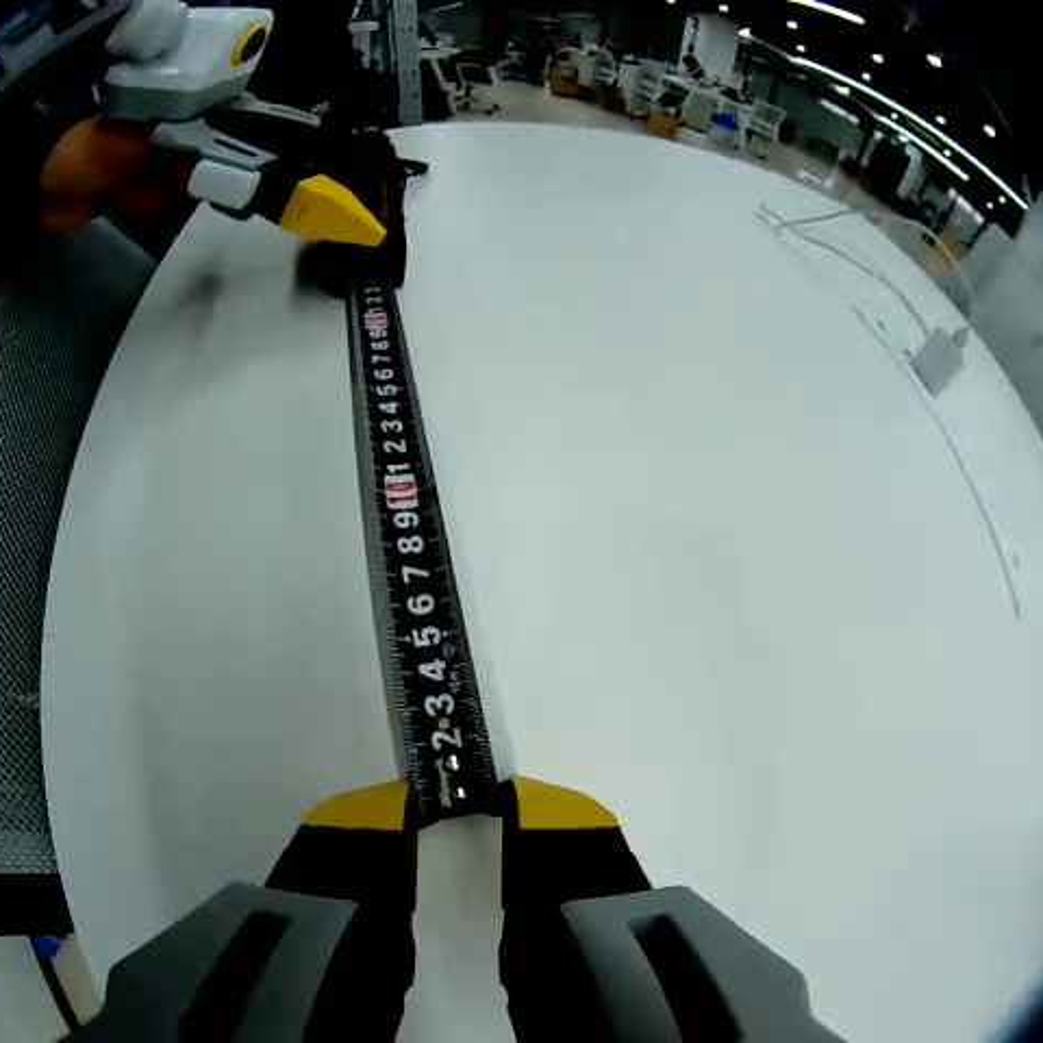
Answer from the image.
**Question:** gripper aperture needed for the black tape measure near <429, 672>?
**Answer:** That'd be about 2.3 cm.

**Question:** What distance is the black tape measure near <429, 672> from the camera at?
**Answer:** About 11.8 cm from the camera.

